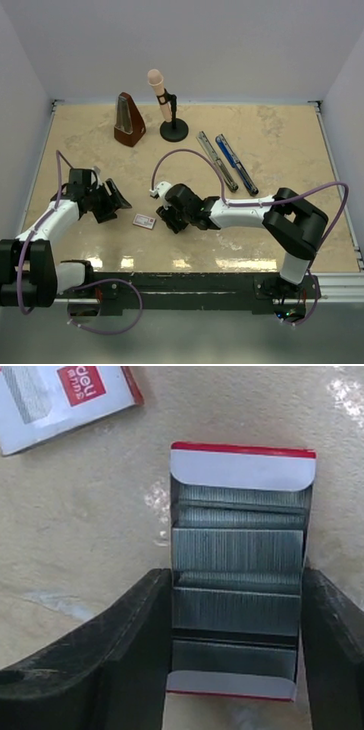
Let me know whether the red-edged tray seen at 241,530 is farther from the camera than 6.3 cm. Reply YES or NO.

YES

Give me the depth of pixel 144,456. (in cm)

14.8

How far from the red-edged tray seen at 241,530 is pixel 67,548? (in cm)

5.5

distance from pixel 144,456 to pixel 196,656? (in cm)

5.8

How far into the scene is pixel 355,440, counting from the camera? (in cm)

13.8

